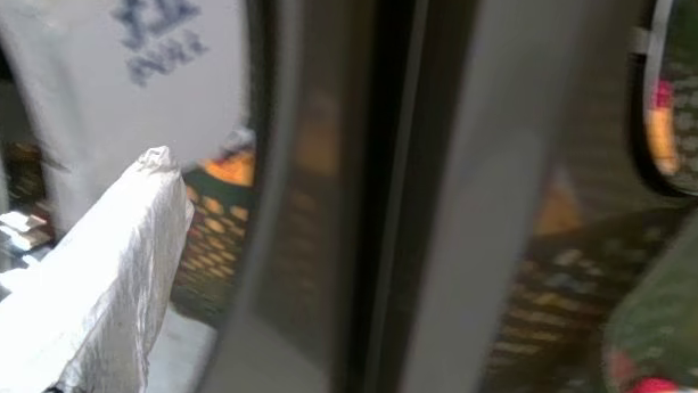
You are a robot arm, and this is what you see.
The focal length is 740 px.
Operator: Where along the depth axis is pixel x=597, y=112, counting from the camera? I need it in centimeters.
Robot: 33.7 cm
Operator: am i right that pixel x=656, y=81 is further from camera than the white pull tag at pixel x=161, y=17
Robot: yes
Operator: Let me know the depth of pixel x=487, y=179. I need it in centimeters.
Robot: 34.9 cm
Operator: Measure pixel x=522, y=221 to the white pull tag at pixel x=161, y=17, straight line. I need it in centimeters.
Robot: 25.4 cm
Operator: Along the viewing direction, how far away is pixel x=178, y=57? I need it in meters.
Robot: 0.184 m
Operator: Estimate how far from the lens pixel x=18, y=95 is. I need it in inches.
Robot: 6.5 in
